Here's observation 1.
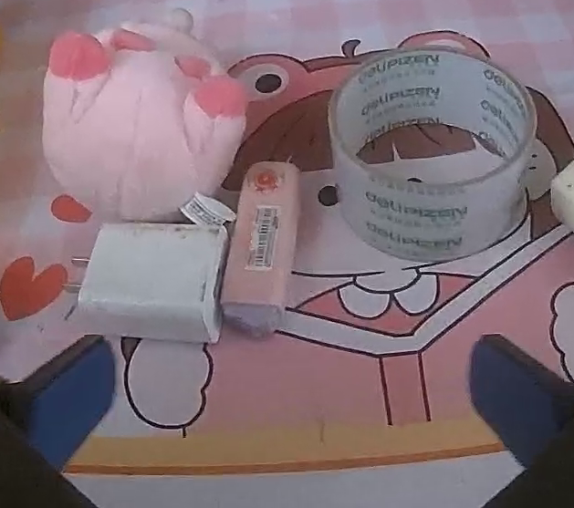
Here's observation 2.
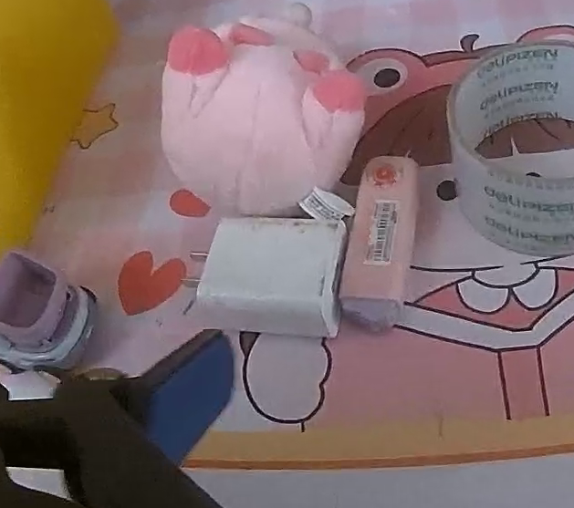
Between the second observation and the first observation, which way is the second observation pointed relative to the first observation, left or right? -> left
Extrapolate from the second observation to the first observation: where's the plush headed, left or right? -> left
